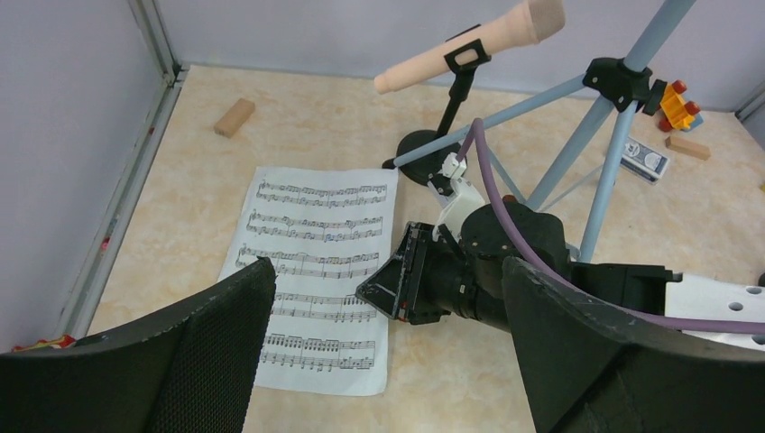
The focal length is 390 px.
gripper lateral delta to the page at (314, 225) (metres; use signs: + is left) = +0.10
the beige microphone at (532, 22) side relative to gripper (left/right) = right
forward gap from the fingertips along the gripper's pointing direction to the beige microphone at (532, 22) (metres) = 0.33
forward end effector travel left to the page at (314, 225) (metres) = 0.25
